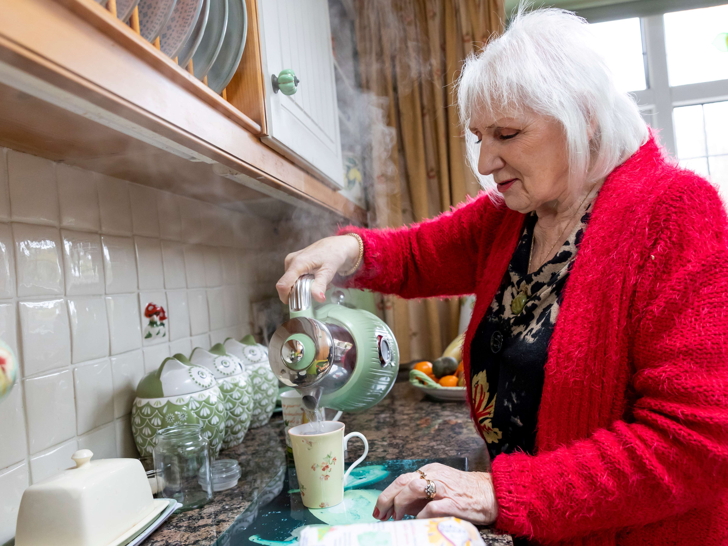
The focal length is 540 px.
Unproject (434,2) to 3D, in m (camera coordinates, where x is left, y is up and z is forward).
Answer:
(-0.30, 1.15, 2.30)

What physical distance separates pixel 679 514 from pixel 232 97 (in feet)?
2.99

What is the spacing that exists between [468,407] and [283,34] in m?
0.86

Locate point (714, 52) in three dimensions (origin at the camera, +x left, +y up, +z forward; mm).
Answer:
(-1512, 951, 2358)

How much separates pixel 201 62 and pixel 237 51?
8 cm

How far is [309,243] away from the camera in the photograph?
6.21ft

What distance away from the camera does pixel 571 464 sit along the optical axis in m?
0.65

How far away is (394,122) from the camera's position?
2.36 meters

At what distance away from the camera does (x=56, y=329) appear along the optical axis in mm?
861

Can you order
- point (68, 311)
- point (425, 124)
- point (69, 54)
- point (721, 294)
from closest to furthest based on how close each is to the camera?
1. point (69, 54)
2. point (721, 294)
3. point (68, 311)
4. point (425, 124)

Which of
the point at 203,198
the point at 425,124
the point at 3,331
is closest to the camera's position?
the point at 3,331

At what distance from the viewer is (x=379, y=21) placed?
2.32 m

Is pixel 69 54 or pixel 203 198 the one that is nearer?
pixel 69 54

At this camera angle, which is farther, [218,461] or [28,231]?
[218,461]

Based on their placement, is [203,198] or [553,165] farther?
[203,198]

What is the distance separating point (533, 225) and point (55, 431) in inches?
34.2

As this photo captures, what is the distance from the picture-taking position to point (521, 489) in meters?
0.66

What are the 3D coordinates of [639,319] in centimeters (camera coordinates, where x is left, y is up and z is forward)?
(-35, -6, 70)

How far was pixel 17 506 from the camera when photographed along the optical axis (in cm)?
75

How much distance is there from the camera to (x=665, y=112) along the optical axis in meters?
2.40

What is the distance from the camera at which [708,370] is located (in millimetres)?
618

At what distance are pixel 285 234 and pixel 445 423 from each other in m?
0.93

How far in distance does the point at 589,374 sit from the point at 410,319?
1.62 metres
